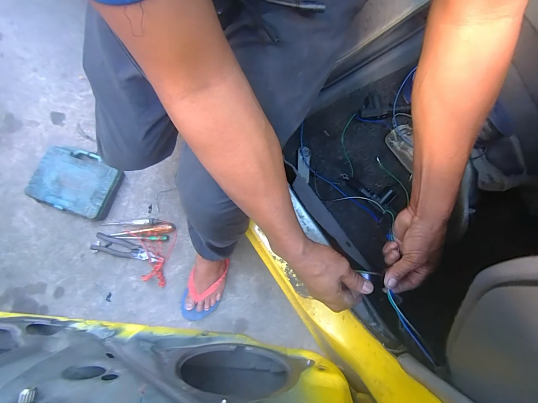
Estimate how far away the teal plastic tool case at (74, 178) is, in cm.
82.5
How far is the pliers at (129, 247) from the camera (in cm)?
80.3
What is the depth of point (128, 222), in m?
0.807
